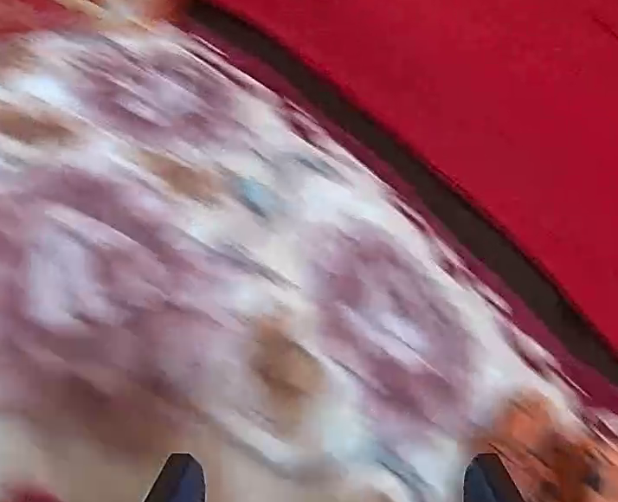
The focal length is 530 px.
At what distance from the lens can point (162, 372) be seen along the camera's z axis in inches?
8.12

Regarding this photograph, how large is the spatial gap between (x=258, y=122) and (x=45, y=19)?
17.9 cm

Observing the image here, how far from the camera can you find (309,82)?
498 millimetres

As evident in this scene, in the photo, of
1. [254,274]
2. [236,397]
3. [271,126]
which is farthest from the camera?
[271,126]

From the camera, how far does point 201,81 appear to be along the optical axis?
1.309 feet

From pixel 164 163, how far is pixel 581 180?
0.387 m

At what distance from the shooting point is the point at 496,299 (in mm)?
427

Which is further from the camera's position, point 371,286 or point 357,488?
point 371,286

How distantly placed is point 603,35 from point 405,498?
50.4 cm

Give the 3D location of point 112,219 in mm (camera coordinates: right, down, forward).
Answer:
(-96, -17, 248)

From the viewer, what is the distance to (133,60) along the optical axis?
0.374 metres

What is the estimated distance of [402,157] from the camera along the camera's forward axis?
48.8cm

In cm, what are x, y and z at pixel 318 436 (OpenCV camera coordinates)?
(0.4, 8.3, 22.9)

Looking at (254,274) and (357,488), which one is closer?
(357,488)

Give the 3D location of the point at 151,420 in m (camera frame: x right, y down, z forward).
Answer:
(-0.061, 0.064, 0.191)

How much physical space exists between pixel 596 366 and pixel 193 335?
1.356 ft

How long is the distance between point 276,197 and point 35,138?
15.2 cm

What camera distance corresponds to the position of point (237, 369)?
22.8 cm

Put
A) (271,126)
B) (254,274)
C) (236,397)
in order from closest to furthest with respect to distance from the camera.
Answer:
(236,397) < (254,274) < (271,126)

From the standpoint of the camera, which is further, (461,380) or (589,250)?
(589,250)

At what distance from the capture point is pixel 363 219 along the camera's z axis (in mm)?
374

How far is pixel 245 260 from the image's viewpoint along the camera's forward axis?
0.279 metres

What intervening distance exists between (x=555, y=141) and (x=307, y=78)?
9.73 inches
